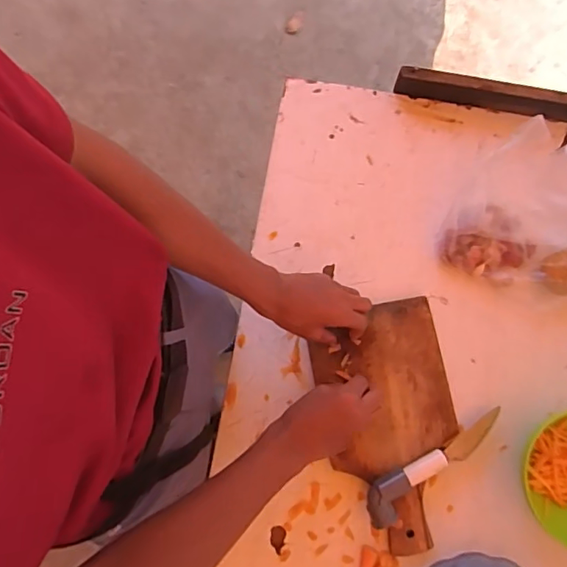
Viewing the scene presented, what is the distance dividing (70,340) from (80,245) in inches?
2.38

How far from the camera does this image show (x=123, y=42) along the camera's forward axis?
1.506 metres

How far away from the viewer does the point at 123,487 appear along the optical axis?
0.421 meters

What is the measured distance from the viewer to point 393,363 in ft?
2.084

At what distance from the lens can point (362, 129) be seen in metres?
0.689

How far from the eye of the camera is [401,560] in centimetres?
60.8

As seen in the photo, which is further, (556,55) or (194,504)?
(556,55)

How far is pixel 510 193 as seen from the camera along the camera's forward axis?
24.42 inches

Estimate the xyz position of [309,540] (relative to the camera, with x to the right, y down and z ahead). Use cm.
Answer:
(3.3, 31.1, 62.2)

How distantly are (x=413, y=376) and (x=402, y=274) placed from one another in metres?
0.132

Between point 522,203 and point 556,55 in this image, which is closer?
point 522,203

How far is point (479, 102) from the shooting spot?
683 mm

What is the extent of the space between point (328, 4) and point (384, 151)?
1.035m

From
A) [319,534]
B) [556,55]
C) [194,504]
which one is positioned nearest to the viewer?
[194,504]

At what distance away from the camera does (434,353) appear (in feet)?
2.090

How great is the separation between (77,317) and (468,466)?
52.4 centimetres

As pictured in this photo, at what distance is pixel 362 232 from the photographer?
67.2 centimetres

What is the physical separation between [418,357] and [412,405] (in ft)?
0.197

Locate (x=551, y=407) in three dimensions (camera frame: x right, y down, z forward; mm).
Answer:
(340, 157, 638)

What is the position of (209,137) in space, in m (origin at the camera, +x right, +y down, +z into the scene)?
(-0.215, -0.429, 1.462)

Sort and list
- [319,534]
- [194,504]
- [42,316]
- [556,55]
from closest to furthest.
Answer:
[42,316], [194,504], [319,534], [556,55]

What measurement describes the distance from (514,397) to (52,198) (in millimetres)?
588

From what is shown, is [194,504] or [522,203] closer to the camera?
[194,504]
